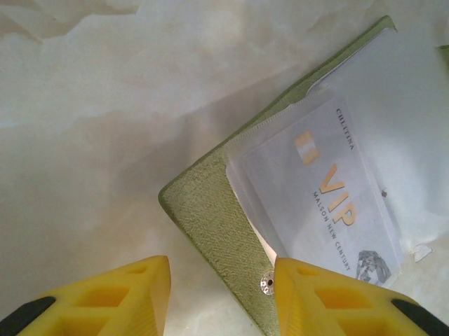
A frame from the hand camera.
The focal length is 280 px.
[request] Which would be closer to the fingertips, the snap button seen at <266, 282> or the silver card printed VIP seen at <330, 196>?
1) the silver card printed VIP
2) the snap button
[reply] 2
